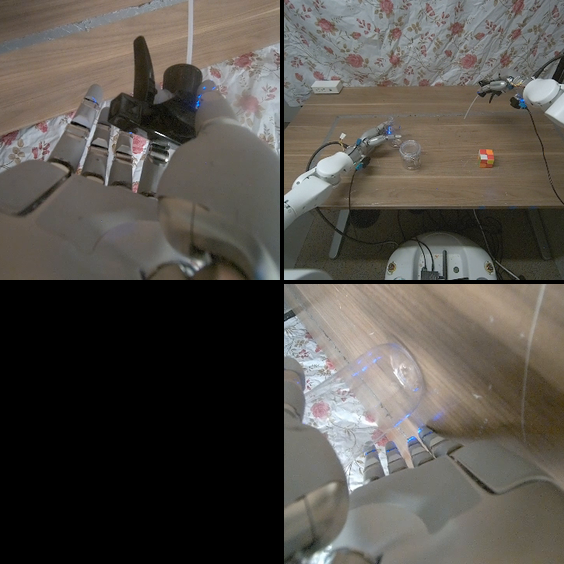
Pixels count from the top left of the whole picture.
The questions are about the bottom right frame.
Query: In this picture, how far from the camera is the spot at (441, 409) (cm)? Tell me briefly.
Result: The range from the camera to the spot at (441, 409) is 15.6 centimetres.
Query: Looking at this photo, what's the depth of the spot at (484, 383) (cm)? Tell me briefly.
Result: The estimated depth of the spot at (484, 383) from the camera is 10.1 centimetres.
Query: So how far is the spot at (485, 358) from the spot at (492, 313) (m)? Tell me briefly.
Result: The estimated distance from the spot at (492, 313) to the spot at (485, 358) is 0.019 metres.
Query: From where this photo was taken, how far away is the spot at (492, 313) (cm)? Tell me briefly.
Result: From the viewpoint of this photo, the spot at (492, 313) is 7.6 centimetres away.
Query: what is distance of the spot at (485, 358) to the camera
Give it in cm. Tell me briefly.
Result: The range from the camera to the spot at (485, 358) is 9.1 centimetres.
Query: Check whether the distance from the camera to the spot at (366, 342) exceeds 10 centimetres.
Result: Yes
